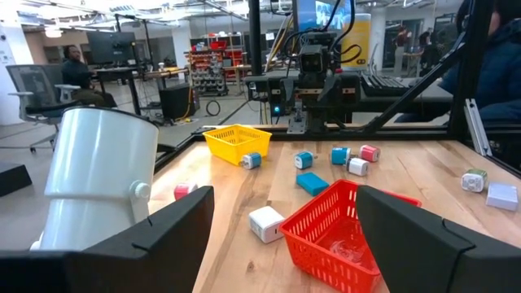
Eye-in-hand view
Can I get the width of the white charger block seen at (266, 219)? 4.7 centimeters or so.
Where along the depth axis is the white charger block seen at (266, 219), counting from the camera? Looks like 36.4 centimeters.
